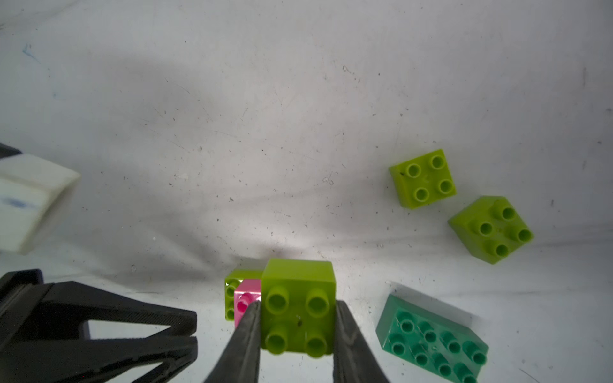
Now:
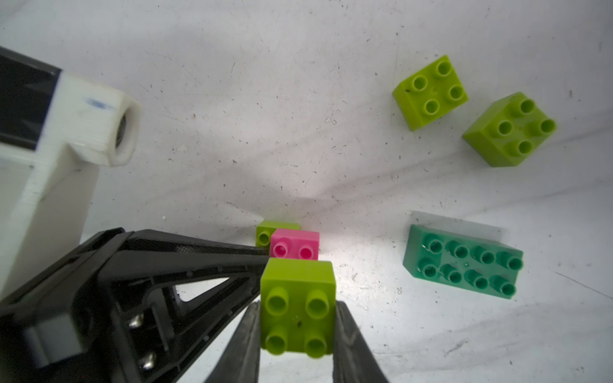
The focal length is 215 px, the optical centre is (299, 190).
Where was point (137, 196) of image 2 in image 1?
[132, 212]
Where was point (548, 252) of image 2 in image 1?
[513, 347]
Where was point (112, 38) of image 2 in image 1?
[137, 60]
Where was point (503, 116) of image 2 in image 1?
[486, 217]
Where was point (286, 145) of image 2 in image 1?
[283, 194]
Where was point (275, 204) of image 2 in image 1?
[263, 247]
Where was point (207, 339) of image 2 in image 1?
moved
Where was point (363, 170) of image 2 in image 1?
[351, 233]
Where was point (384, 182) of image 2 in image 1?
[369, 249]
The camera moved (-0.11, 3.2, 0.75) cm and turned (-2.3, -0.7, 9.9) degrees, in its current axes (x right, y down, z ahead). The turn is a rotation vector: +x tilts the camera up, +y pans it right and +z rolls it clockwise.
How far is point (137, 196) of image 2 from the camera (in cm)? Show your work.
In image 1: (132, 212)
Lens distortion: small
Without the rotation = (132, 212) rotated by (2.3, 0.7, -9.9) degrees = (143, 231)
Parallax in y = 231 - 196 = 35 px
Pixels from centre = 231 - 190 = 41 px
Depth = (focal length * move down - pixels from centre * move ahead) / parallax = (215 * 3.2 - 41 * 0.75) / 35 = (688 - 30.75) / 35 = 657.25 / 35 = 18.8 cm
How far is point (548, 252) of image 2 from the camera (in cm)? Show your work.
In image 1: (513, 347)
Lens distortion: small, but non-square pixels can throw off triangulation
Estimated depth: about 15.3 cm
